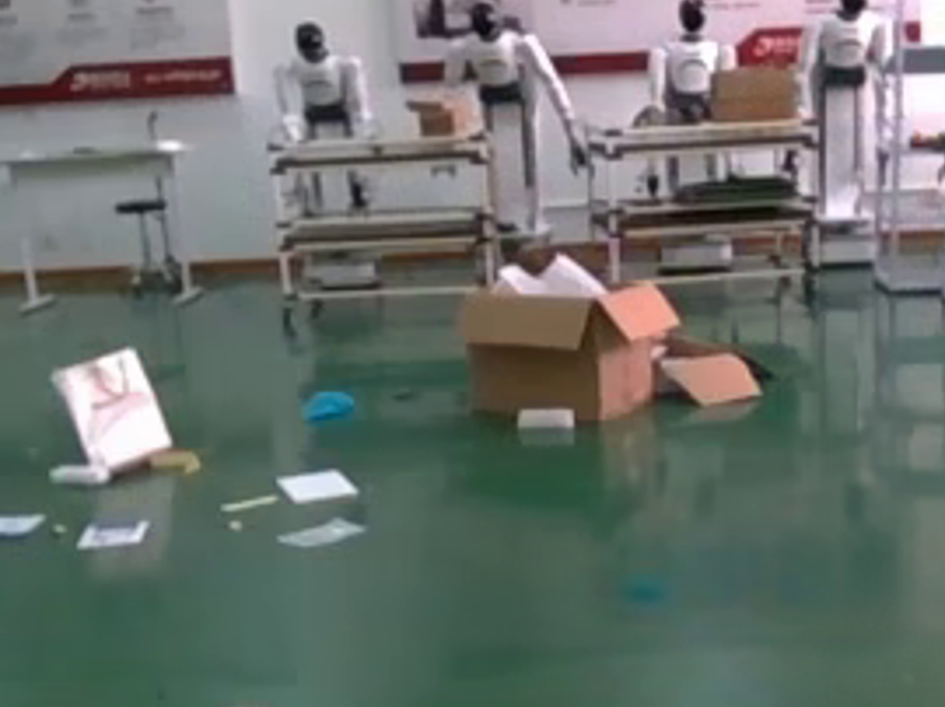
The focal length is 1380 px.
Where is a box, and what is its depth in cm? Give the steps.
Location: (572, 355)
Edges: (472, 358), (653, 350)
Span in pixels = sqrt((653 - 472)^2 + (358 - 350)^2) = 181 px
Physical span: about 59.8 cm
Distance = focal length * physical span / span in pixels = 1380 * 59.8 / 181 = 455.9 cm
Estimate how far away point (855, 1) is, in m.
7.049
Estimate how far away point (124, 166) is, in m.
7.188
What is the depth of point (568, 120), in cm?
700.4
